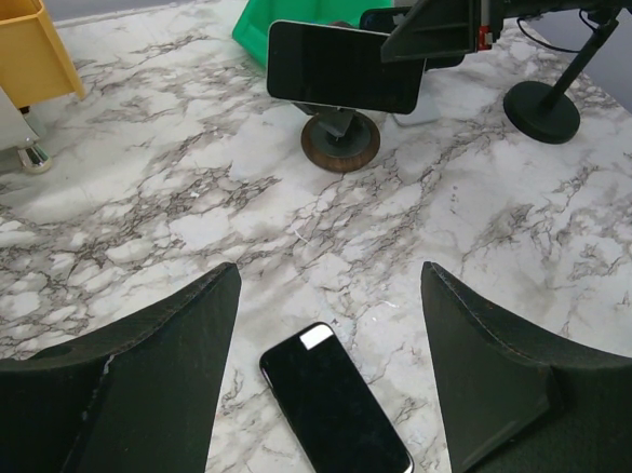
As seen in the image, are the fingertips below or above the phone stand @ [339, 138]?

below

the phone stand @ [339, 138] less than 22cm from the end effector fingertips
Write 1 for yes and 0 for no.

0

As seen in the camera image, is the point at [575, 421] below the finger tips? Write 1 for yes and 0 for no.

1

